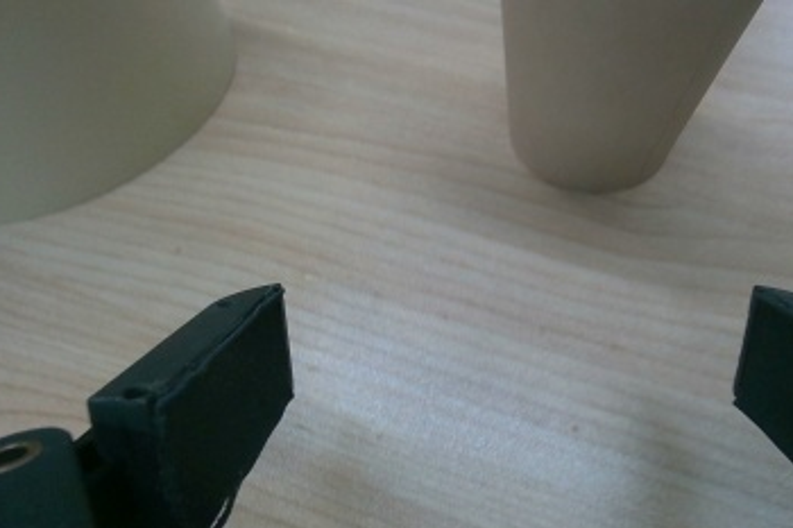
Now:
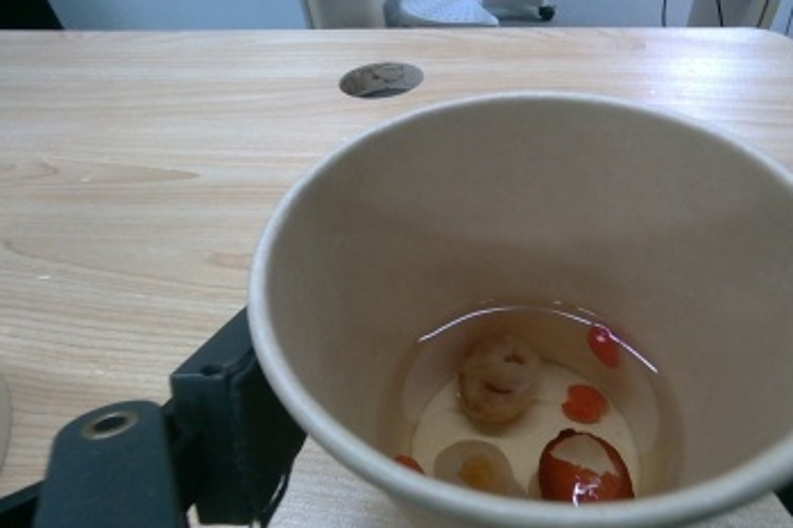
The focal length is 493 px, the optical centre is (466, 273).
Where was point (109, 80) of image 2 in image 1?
out of view
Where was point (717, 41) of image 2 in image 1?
out of view
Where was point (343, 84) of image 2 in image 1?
out of view
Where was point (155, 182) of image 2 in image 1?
out of view
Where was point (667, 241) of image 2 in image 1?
out of view
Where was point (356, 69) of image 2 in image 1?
out of view
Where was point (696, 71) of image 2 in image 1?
out of view
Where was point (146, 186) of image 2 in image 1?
out of view
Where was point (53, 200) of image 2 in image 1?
out of view
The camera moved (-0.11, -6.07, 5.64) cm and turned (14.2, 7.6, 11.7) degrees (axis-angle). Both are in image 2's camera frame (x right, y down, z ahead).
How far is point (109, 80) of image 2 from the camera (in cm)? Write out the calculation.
In image 1: out of view, so can't triangulate
Depth ≈ 30.9 cm
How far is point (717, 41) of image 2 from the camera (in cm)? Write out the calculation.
In image 1: out of view, so can't triangulate
Depth ≈ 31.0 cm
